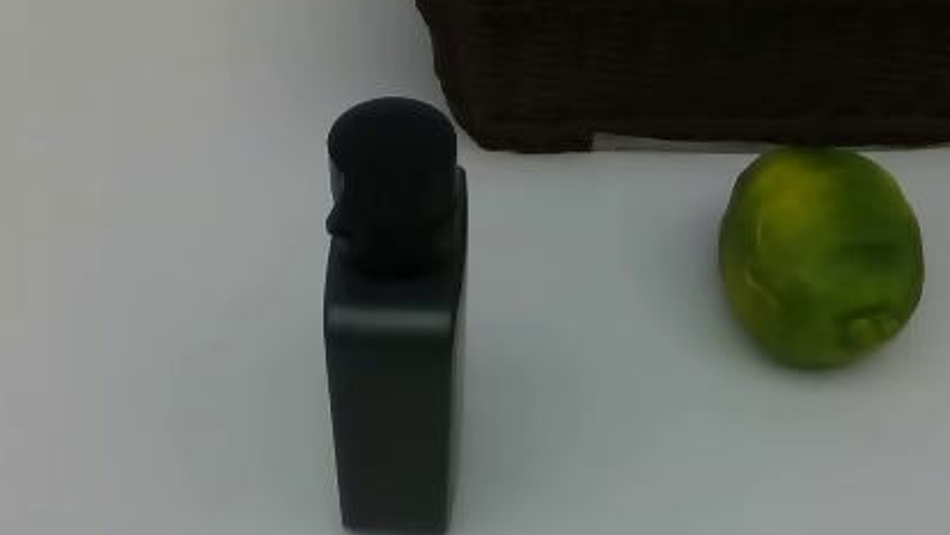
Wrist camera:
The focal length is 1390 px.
Which border of the image, left or right, is farther from the bumpy green citrus?
Options: left | right
left
Would the bumpy green citrus have to move rightward in the picture to reach its centre?
Options: no | yes
no
To get the dark basket at column 705, row 10 out of the picture by the longest sideways route, do I slide it left or right?
Options: right | left
left
